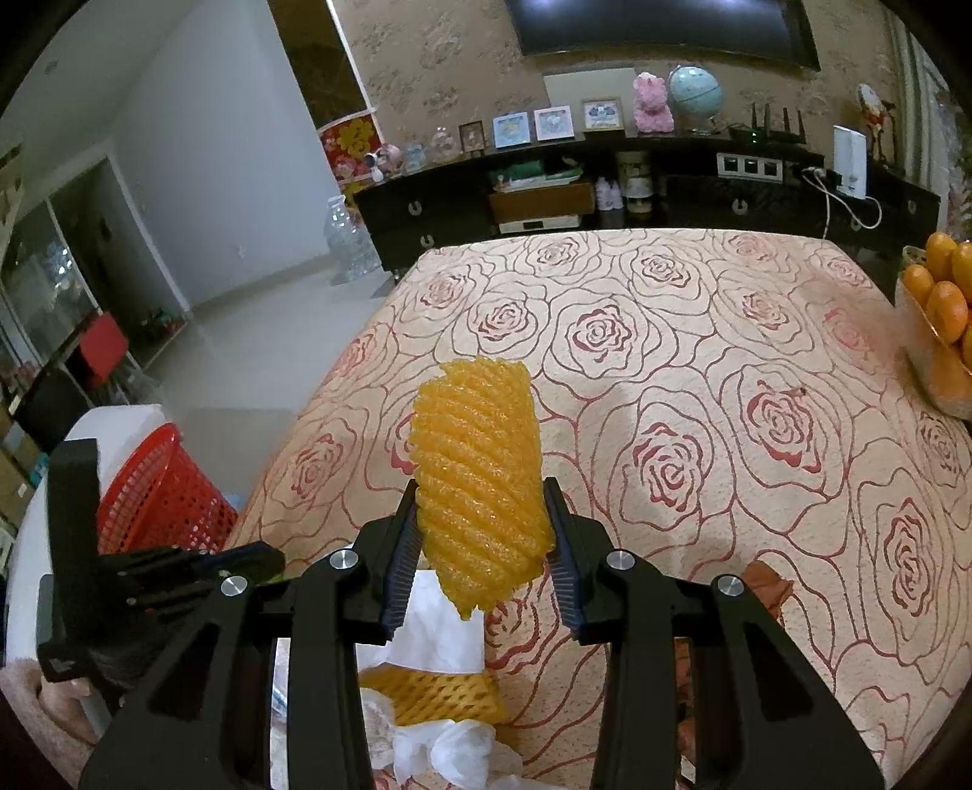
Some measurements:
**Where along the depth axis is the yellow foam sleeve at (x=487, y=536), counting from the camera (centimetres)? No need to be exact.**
About 10 centimetres from the camera.

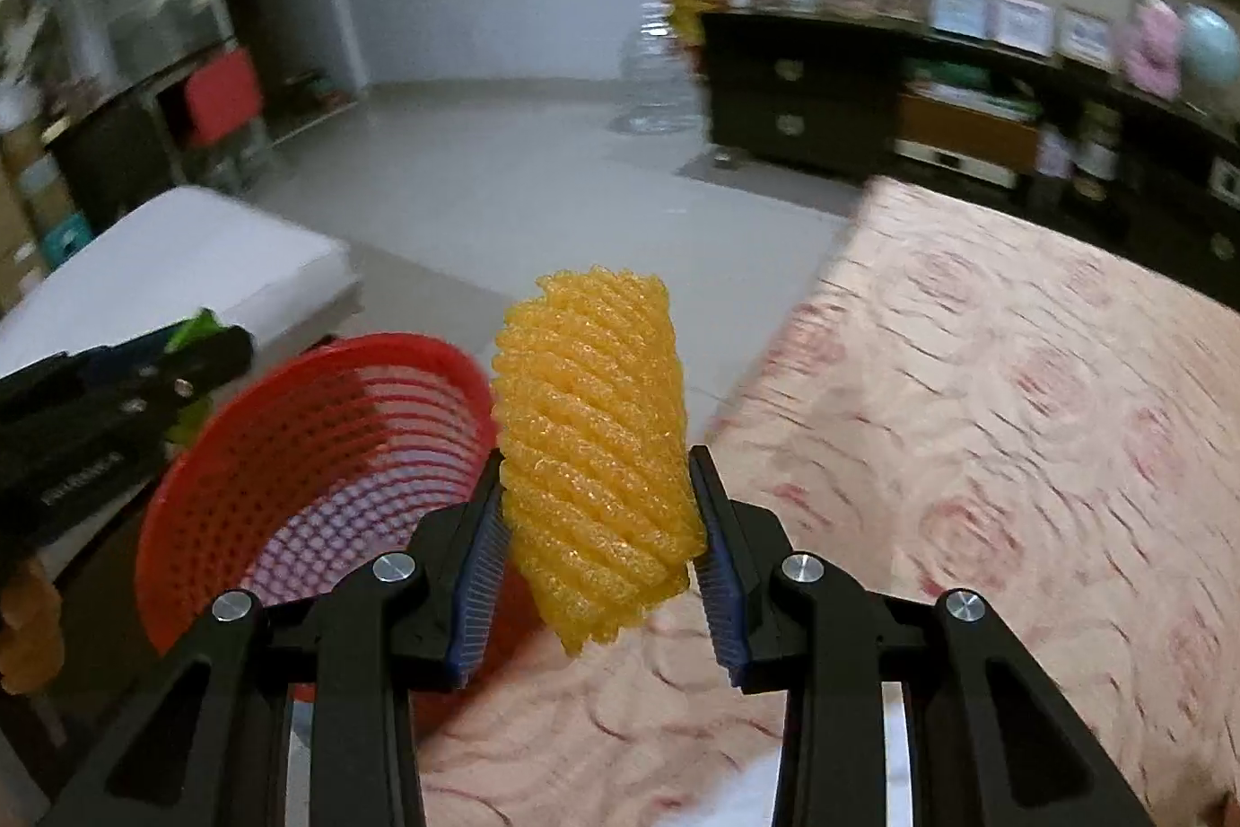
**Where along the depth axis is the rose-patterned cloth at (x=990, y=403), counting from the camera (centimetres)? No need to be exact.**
About 26 centimetres from the camera.

